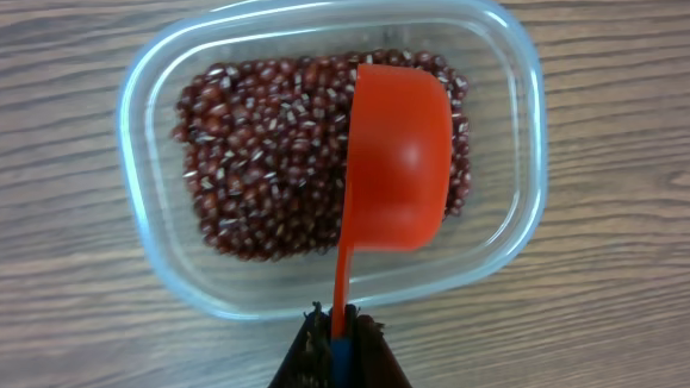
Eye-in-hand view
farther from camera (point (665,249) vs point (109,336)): point (665,249)
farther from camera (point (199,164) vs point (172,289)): point (172,289)
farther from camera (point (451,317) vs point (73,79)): point (451,317)
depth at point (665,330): 26.8 centimetres
